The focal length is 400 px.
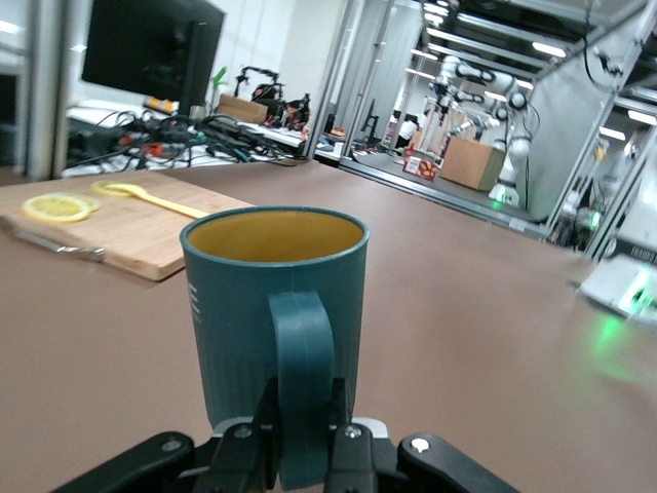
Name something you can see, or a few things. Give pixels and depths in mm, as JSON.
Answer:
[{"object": "cup", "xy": [275, 309], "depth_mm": 132}]

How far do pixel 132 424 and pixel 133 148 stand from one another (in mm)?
745

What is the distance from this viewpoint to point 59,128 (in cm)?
52.0

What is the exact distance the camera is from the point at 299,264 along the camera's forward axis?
13.8 cm

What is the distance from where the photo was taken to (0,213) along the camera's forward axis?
1.321 feet

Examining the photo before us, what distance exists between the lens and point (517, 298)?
2.376 feet

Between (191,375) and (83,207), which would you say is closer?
(191,375)

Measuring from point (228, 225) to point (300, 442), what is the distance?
0.327 ft

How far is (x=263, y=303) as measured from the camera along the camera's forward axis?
139 mm

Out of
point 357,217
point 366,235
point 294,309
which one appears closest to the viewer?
point 294,309

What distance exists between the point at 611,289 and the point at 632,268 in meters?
0.058

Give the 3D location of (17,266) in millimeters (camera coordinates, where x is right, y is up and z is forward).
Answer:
(-279, -14, 350)

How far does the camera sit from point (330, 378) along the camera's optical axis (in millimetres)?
131

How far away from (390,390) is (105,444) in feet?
0.715

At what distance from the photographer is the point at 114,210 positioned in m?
0.492

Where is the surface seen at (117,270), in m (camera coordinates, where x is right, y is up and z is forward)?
(-0.214, -0.020, 0.395)

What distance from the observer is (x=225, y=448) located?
10.7 centimetres

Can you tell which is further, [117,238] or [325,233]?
[117,238]
